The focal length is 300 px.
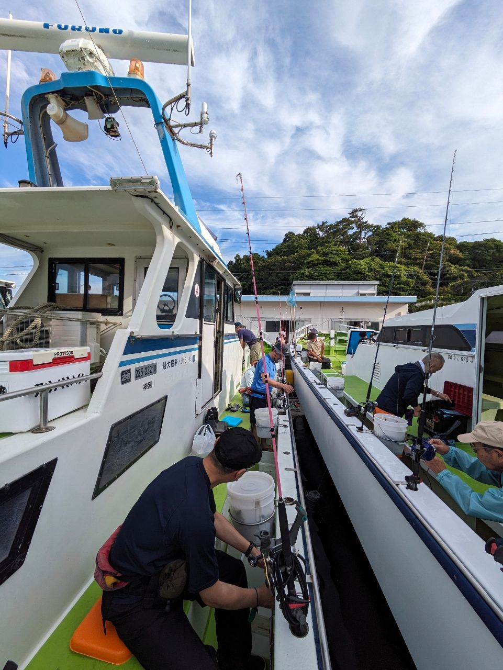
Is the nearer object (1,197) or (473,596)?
(473,596)

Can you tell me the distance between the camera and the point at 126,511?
2.21 metres

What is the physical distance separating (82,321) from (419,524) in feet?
8.70

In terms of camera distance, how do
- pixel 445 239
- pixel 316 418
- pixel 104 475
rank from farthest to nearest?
1. pixel 316 418
2. pixel 445 239
3. pixel 104 475

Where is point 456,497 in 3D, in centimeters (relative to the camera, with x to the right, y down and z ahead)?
(132, 105, 192)

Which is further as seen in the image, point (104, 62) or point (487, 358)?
point (487, 358)

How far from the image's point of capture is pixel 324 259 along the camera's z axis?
39.7 m

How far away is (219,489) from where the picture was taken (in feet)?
9.94

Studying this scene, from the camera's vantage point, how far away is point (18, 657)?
1336mm

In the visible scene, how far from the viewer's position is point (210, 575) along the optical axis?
1.41 meters

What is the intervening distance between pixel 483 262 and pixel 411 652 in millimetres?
55116

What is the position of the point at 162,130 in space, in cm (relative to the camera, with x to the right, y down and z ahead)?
(-104, -240, 347)

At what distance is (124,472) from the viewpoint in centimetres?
214

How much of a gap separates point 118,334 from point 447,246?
44.8 metres

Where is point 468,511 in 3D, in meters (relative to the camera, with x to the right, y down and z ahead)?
(1.34, 1.09, 1.84)

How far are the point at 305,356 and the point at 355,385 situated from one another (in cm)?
256

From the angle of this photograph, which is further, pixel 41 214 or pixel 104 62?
pixel 104 62

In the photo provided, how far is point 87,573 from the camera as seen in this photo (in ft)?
5.90

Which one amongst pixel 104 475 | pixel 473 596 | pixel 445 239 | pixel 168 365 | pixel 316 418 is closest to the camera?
pixel 473 596

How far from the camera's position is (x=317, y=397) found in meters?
4.86

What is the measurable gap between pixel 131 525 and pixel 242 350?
671 cm

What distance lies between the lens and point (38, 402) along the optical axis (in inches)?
60.7

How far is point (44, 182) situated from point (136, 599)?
4.08 metres
